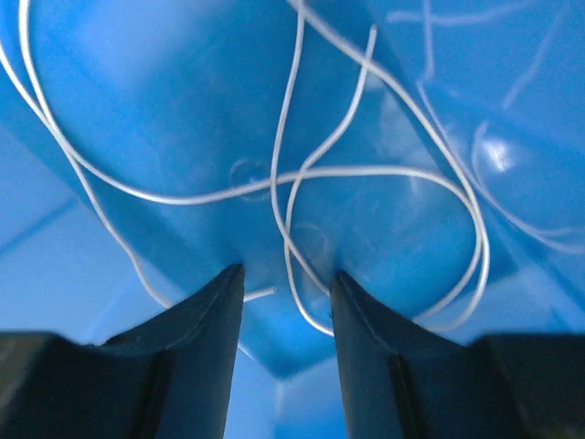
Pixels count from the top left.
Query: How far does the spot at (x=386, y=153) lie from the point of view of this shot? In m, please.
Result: 0.120 meters
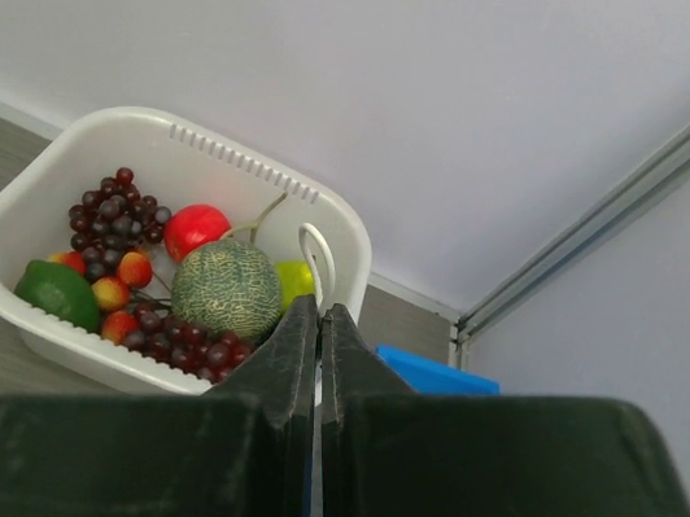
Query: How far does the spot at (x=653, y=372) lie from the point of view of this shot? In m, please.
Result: 0.457 meters
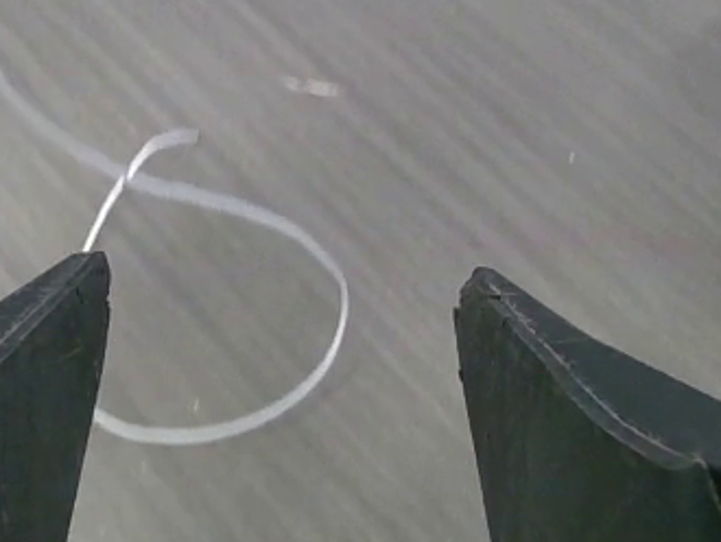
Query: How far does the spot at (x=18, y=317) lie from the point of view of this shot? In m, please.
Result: 0.111 meters
